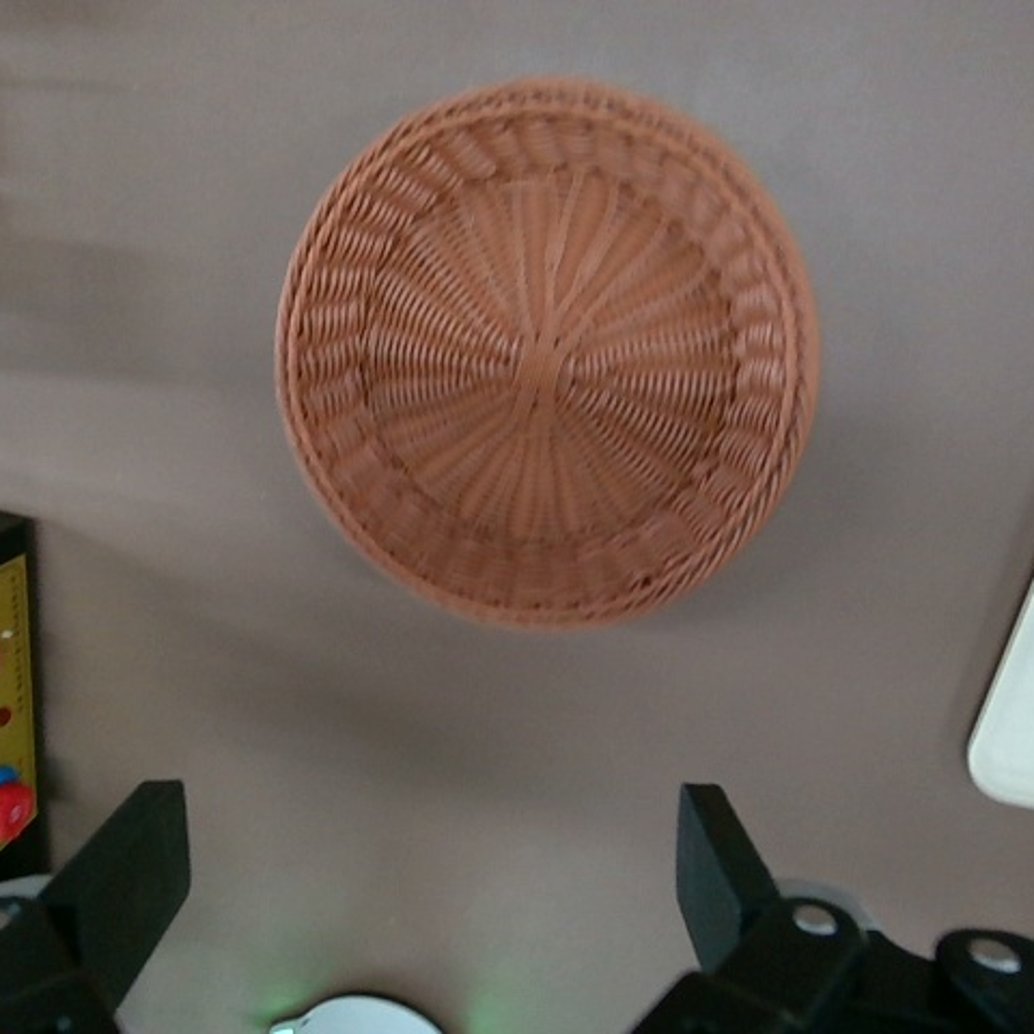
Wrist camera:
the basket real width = 287 mm
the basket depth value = 491 mm
